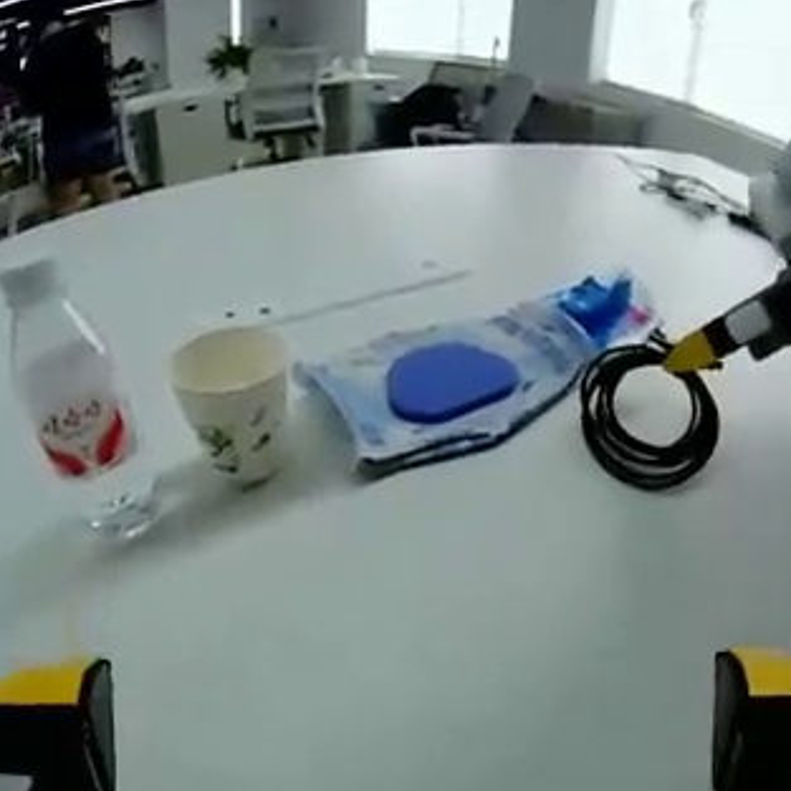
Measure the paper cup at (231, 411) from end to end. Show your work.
True size ≈ 9.0 cm
Edges: (231, 329), (231, 476)
Size in the image = 476 - 329 = 147 px
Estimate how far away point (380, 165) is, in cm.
93.0
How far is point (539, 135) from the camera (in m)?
1.934
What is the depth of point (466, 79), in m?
2.352
